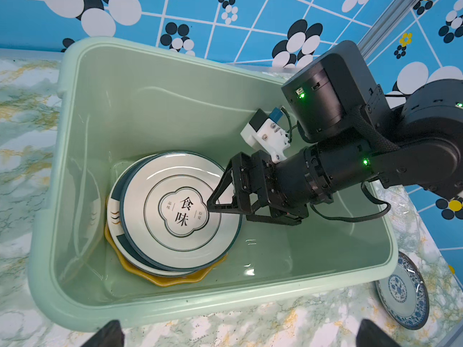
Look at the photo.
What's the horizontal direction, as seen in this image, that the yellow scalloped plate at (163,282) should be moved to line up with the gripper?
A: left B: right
B
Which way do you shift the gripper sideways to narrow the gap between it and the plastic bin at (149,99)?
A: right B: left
B
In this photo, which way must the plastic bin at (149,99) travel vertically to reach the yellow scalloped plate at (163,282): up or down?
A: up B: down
B
